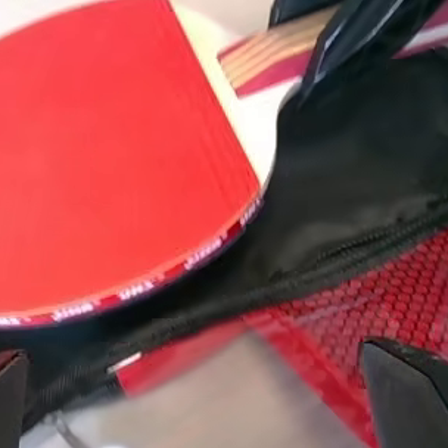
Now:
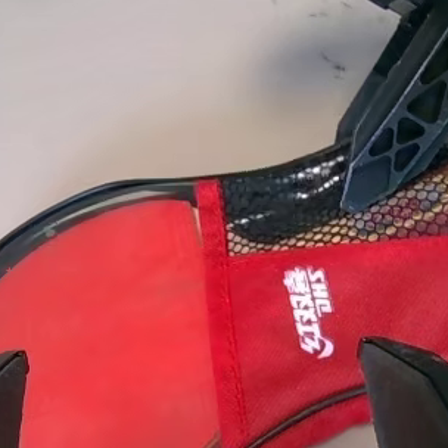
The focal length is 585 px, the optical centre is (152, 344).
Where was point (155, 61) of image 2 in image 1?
out of view
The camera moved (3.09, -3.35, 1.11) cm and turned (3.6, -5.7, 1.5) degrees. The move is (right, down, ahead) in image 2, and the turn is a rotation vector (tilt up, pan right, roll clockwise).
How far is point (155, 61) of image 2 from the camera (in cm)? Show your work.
Match in image 1: out of view, so can't triangulate
Depth by eye ≈ 37.3 cm
